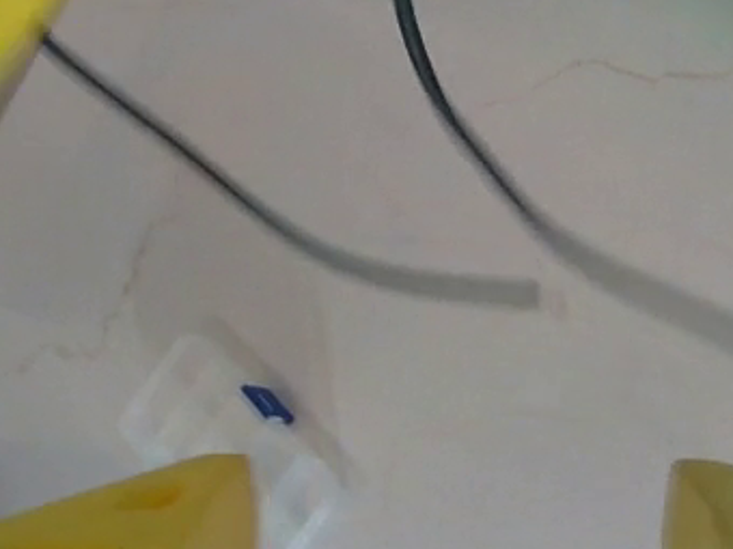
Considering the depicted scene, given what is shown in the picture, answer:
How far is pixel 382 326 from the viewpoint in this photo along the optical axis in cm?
41.9

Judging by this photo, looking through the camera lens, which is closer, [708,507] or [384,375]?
[708,507]

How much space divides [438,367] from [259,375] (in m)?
0.104

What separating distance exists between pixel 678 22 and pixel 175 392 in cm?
31.5

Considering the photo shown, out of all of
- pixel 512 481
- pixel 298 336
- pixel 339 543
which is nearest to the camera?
pixel 512 481

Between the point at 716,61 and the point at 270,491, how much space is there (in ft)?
0.947

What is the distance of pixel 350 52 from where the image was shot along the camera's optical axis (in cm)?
47.1

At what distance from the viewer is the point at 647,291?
1.155ft

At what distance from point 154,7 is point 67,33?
0.085 meters

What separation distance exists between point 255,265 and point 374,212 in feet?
0.253

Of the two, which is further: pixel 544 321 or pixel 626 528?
pixel 544 321

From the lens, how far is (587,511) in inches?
13.64

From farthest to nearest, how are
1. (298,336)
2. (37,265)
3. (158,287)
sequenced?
(37,265), (158,287), (298,336)

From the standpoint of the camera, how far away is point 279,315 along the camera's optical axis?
0.454m

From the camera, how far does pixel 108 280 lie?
529 mm

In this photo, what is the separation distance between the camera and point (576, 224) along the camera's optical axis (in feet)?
1.234

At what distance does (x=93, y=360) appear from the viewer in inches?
20.47

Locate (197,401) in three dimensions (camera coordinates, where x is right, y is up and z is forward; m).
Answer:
(-0.086, -0.065, 0.456)

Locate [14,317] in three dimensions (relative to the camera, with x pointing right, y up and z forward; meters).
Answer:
(-0.224, -0.026, 0.569)

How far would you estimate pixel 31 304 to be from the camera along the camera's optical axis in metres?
0.563

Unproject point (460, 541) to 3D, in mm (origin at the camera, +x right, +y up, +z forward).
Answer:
(41, -114, 373)

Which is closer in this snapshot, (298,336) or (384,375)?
(384,375)

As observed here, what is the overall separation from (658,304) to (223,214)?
0.254m
